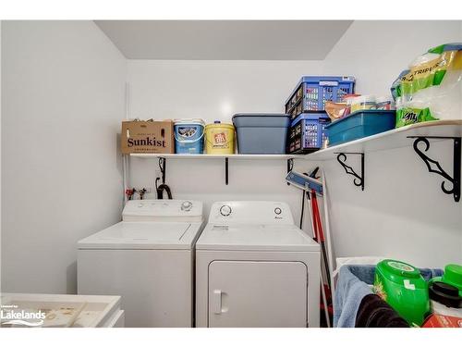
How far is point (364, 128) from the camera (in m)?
0.864
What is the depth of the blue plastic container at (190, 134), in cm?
173.2
